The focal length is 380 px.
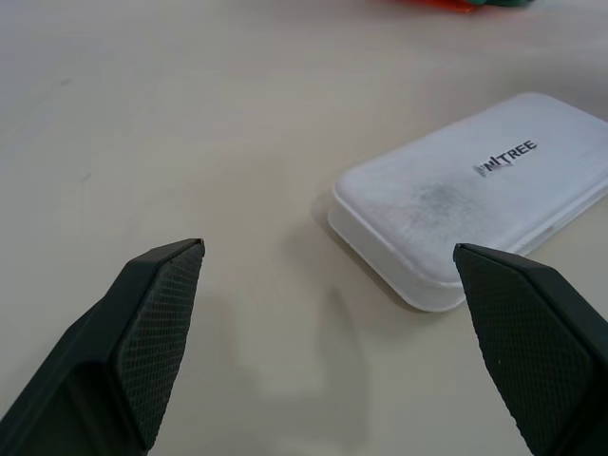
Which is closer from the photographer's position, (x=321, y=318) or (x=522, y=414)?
(x=522, y=414)

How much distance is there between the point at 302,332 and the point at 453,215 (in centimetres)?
8.4

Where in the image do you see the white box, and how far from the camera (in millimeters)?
(475, 195), 175 millimeters

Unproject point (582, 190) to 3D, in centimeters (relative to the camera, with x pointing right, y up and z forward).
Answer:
(13.8, 1.9, 18.4)

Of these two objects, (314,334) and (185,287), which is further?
(314,334)

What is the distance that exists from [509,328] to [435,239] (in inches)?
3.21

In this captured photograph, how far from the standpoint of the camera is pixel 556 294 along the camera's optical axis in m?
0.068

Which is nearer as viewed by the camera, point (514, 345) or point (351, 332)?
point (514, 345)

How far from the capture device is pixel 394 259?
158mm

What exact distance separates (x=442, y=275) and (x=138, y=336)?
0.116 meters

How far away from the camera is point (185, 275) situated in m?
0.089

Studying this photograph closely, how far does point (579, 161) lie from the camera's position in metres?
0.197

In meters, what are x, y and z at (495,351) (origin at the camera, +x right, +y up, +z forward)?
(0.043, -0.027, 0.083)

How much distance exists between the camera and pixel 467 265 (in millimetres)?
97

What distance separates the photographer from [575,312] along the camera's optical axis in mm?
64

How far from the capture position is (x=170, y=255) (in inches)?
3.21

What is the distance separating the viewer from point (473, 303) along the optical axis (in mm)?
94

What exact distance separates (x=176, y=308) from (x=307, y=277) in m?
0.107
